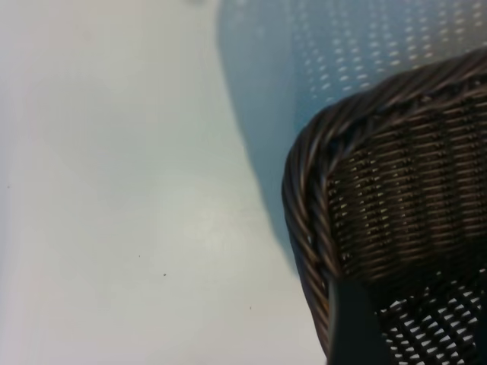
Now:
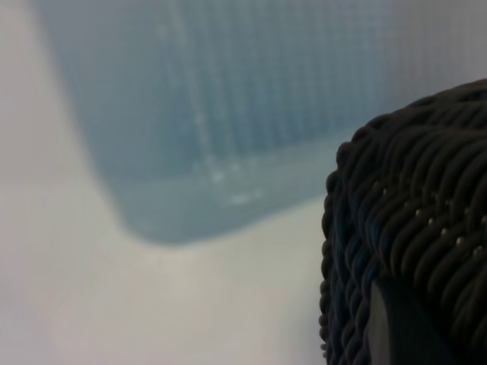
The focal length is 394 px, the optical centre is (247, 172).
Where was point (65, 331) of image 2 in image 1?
[145, 250]
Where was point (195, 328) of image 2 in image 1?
[254, 304]
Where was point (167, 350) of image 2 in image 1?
[219, 314]
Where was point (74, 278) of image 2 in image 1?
[178, 202]
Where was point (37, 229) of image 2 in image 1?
[171, 139]
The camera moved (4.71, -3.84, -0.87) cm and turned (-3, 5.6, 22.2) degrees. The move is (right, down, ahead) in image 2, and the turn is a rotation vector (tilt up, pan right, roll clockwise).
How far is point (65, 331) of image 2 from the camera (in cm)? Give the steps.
In image 1: (145, 250)
Lens distortion: small
Without the rotation = (145, 250) rotated by (3, -5.6, -22.2) degrees = (139, 272)
Parallax in x = 139 - 65 = 74 px
Pixels from centre = 139 - 247 = -108 px
Depth = (focal length · move right - pixels from centre · move ahead) / parallax = (394 · 4.71 - (-108) · (-0.87)) / 74 = (1855.74 - 93.96) / 74 = 1761.78 / 74 = 23.8 cm
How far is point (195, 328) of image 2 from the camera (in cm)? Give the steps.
In image 1: (254, 304)
Lens distortion: small
Without the rotation = (254, 304) rotated by (3, -5.6, -22.2) degrees = (261, 277)
Parallax in x = 261 - 195 = 66 px
Pixels from centre = 261 - 247 = 14 px
Depth = (focal length · move right - pixels from centre · move ahead) / parallax = (394 · 4.71 - 14 · (-0.87)) / 66 = (1855.74 - (-12.18)) / 66 = 1867.92 / 66 = 28.3 cm
